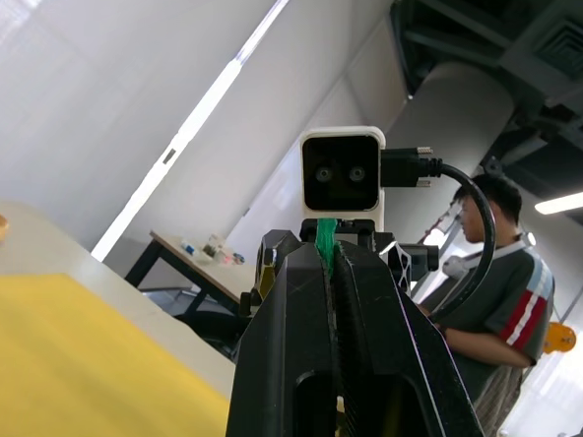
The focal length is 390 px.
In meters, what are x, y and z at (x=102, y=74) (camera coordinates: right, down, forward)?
(-0.512, -0.392, 1.046)

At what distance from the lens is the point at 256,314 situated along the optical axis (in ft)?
0.235

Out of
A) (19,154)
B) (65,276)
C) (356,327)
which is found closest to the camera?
(356,327)

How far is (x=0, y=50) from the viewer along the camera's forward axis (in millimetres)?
816

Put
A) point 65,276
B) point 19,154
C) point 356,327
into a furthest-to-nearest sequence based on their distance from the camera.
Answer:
1. point 19,154
2. point 65,276
3. point 356,327

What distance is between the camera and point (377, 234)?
0.207 meters

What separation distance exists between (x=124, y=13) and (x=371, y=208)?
1069 millimetres

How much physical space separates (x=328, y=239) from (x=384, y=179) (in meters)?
0.123

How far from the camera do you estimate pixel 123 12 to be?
39.57 inches

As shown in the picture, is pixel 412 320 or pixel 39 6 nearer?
pixel 412 320

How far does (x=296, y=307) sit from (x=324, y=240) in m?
0.035

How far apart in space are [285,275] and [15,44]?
104.1 centimetres

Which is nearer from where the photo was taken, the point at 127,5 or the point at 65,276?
the point at 65,276

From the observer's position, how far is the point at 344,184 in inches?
8.42

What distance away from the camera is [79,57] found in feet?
3.159

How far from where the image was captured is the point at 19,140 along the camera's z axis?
0.930 meters

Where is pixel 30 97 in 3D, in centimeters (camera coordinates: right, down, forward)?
(-61.9, -28.5, 90.7)

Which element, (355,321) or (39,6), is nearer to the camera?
(355,321)

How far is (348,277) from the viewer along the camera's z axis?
7.6 cm

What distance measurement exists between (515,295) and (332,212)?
4.067ft

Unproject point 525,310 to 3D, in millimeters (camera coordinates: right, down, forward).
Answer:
(728, 286, 1198)

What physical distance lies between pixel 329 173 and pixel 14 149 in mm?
1008

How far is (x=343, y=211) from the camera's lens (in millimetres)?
218
